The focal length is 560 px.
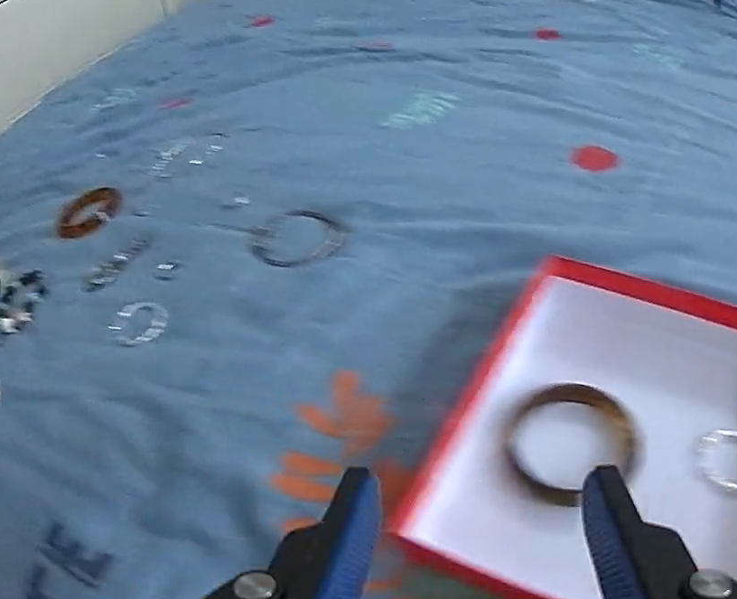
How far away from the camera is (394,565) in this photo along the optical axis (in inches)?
9.90

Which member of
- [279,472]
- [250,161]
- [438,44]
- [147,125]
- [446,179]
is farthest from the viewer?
[438,44]

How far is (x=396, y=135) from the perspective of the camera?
1.814ft

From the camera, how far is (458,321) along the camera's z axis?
36.1 cm

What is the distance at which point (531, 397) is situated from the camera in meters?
0.303

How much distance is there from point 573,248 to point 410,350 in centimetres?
15.1

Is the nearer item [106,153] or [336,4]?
[106,153]

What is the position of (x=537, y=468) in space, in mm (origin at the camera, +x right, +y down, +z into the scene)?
(89, 90, 276)

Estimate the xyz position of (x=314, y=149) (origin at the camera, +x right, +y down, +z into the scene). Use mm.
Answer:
(-58, -151, 550)

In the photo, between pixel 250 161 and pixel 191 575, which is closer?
pixel 191 575

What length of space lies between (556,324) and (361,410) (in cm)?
13.8

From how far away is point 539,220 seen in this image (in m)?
0.425

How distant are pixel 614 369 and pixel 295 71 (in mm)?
607

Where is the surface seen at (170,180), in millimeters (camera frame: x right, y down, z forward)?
(-213, -125, 554)

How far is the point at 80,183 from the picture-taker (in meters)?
0.595

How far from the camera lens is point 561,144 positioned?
1.686ft

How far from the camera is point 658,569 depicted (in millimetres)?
70

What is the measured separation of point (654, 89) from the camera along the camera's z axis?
0.599m

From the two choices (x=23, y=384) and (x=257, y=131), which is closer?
(x=23, y=384)

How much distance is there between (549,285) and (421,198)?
0.159 meters

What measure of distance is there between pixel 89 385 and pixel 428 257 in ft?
0.891

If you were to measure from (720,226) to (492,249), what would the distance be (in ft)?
0.653

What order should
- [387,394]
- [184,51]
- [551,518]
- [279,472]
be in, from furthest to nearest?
[184,51]
[387,394]
[279,472]
[551,518]
